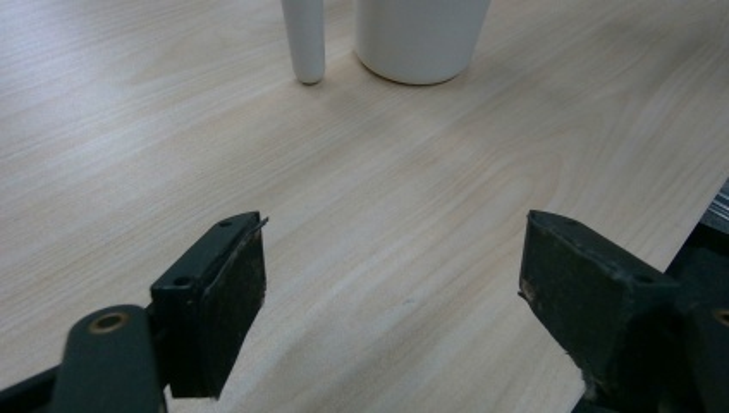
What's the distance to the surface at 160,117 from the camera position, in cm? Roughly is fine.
I'd estimate 18cm.

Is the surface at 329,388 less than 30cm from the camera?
Yes.

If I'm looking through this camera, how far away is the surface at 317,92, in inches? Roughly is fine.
I'd say 8in.

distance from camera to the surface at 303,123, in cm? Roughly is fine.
19cm, roughly.

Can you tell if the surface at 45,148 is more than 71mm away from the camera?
Yes.

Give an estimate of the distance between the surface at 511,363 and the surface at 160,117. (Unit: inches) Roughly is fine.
Around 7in, point to point.

